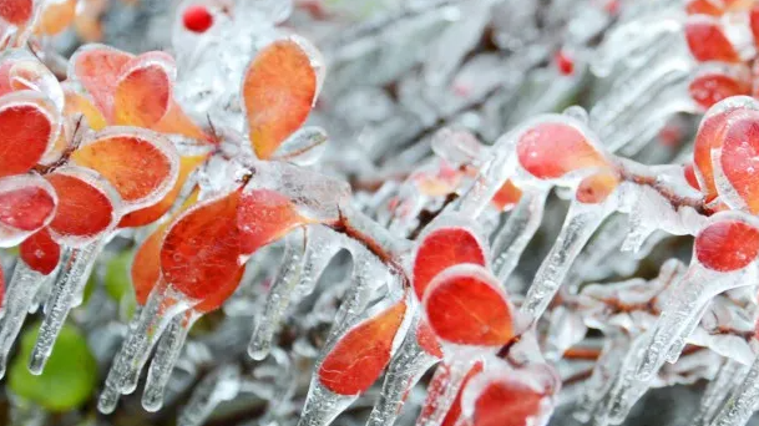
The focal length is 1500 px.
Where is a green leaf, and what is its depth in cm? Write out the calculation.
Location: (57, 371)
Endpoints: (6, 385), (96, 361)
Apparent span = sqrt((96 - 6)^2 + (385 - 361)^2) = 93 px
Real span: about 2.3 cm
Depth = focal length * real span / apparent span = 1500 * 2.3 / 93 = 37.1 cm
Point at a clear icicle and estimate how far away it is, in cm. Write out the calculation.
Location: (64, 300)
Endpoints: (30, 371), (97, 238)
Apparent span = sqrt((97 - 30)^2 + (371 - 238)^2) = 149 px
Real span: about 2.4 cm
Depth = focal length * real span / apparent span = 1500 * 2.4 / 149 = 24.2 cm
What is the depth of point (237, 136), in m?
0.238
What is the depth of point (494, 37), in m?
0.452
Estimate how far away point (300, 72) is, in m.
0.235
